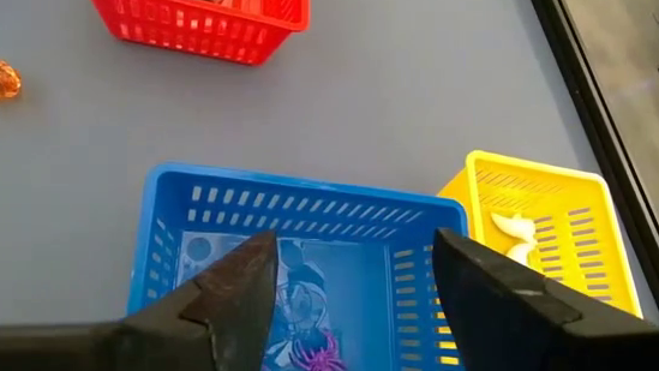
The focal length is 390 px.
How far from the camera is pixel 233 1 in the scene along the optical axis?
256mm

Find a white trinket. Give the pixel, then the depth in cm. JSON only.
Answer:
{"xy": [517, 229], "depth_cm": 27.6}

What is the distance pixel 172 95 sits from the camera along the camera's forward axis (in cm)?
22.2

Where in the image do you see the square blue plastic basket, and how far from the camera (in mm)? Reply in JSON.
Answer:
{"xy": [297, 287], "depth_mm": 212}

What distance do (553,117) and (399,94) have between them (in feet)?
0.53

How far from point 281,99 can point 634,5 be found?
2.96m

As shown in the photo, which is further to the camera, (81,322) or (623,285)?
(623,285)

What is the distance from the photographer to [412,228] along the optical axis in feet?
0.72

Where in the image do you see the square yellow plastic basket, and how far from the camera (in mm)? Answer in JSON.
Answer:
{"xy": [547, 226], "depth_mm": 282}

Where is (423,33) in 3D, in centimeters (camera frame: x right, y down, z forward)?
(7.7, -12.6, 32.3)

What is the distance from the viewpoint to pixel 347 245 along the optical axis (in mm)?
232

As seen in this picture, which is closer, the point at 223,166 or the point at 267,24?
the point at 267,24

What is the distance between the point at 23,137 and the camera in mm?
185

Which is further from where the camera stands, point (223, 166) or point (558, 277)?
point (558, 277)

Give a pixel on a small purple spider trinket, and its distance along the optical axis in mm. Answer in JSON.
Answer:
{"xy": [317, 359], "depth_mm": 201}

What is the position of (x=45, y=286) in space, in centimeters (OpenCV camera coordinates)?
(-12.8, 4.5, 16.9)

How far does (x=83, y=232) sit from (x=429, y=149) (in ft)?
0.72

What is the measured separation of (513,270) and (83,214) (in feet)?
0.62

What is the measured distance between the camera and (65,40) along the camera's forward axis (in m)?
0.21

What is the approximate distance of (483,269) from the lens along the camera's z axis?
80 mm

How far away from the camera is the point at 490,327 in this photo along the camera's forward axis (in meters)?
0.08
